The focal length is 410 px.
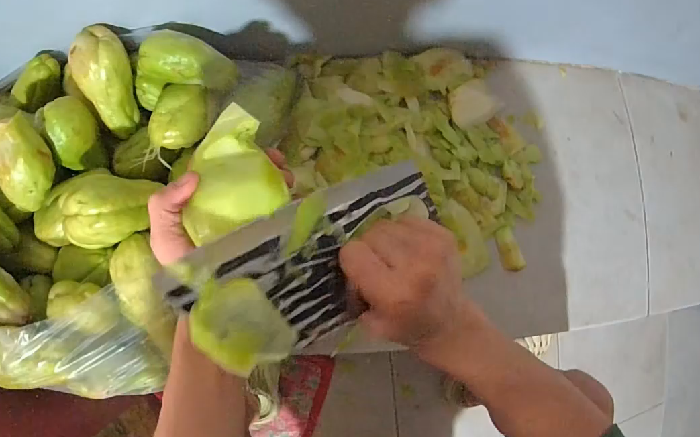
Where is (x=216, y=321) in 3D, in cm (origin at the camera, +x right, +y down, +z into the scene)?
(-7.0, 5.4, 20.4)

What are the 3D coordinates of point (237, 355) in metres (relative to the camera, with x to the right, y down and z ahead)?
(-0.059, 0.074, 0.207)

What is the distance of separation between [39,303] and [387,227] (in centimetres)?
38.4

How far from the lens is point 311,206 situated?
0.862 feet

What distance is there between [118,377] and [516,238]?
0.514 meters

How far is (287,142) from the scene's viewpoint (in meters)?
0.492

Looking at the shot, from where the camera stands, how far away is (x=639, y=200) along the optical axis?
53.7cm

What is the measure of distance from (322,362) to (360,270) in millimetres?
604

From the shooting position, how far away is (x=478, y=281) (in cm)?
52.1

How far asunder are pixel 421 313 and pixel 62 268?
1.264 ft

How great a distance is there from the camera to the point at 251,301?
22.1 cm

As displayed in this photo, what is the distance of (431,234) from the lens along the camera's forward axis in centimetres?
28.1

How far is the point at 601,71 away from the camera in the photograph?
0.562 m

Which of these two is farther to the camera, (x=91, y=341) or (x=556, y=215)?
(x=556, y=215)

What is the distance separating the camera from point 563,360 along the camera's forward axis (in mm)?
826

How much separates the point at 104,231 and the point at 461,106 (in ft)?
1.469

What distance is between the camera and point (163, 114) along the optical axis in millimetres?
389

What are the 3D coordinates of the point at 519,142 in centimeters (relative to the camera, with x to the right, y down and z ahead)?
(23.4, -10.5, 52.4)

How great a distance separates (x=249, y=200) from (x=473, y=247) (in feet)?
1.141
